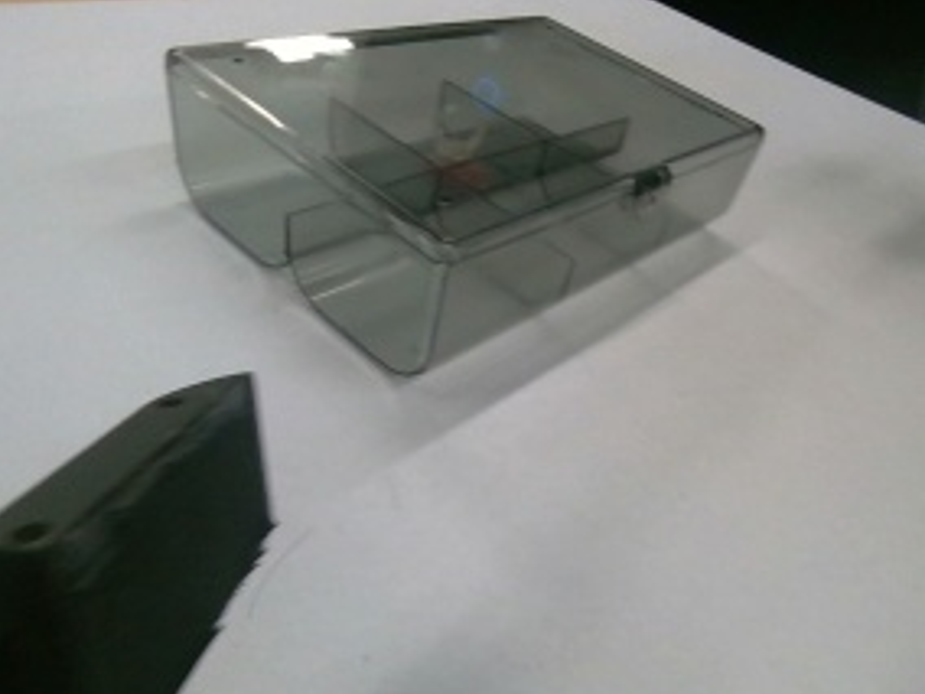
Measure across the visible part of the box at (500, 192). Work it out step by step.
Physical size ≈ 20.0 cm
Endpoints: (207, 216), (743, 174)
Size in pixels = √((743 − 207)² + (216 − 174)²) = 538 px
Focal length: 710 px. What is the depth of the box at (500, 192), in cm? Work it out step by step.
Depth = focal length × physical size ÷ size in pixels = 710 × 20.0 ÷ 538 = 26.4 cm
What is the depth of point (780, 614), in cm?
17.5
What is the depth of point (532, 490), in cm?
18.5
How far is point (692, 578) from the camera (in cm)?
17.6
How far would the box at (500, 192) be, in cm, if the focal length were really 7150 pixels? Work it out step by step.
Depth = focal length × physical size ÷ size in pixels = 7150 × 20.0 ÷ 538 = 265.8 cm
